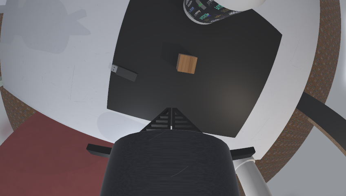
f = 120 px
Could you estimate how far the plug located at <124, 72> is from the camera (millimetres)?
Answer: I'd estimate 211 millimetres.
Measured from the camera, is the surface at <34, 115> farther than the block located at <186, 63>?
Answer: Yep.
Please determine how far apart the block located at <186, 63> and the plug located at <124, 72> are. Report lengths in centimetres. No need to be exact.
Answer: Roughly 11 centimetres.
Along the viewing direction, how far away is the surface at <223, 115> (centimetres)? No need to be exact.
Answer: 27 centimetres, roughly.
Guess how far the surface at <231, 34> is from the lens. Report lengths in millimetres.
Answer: Its depth is about 197 millimetres.
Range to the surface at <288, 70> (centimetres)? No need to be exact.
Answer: Roughly 23 centimetres.
